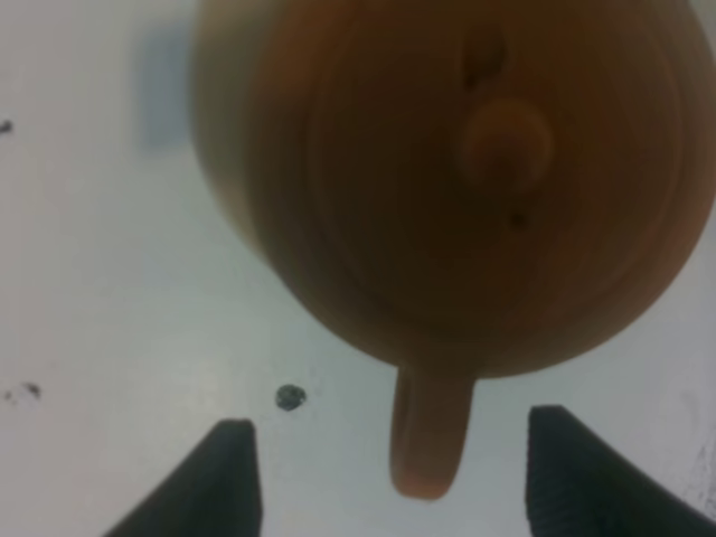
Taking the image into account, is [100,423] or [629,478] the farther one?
[100,423]

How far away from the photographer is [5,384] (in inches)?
7.09

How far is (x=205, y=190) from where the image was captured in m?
0.168

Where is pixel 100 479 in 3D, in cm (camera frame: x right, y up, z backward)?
(-7.1, -5.7, -18.9)

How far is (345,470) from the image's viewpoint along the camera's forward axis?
0.626 feet

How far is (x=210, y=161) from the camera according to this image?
0.541 feet

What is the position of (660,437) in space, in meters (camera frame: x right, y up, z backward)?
(0.084, -0.047, -0.192)

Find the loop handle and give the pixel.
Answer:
(431, 449)

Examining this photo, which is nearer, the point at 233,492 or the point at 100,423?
the point at 233,492

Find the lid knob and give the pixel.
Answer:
(506, 139)

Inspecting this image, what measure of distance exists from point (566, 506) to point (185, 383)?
113 millimetres

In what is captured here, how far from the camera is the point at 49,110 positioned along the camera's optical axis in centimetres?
16.1

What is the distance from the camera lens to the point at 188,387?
7.17 inches

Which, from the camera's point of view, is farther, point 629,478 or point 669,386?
point 669,386

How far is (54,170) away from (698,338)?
170mm

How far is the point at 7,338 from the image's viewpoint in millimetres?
177

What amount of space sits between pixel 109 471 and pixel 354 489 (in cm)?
6.7

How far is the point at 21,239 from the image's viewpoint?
170 millimetres

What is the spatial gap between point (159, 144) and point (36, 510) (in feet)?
0.356
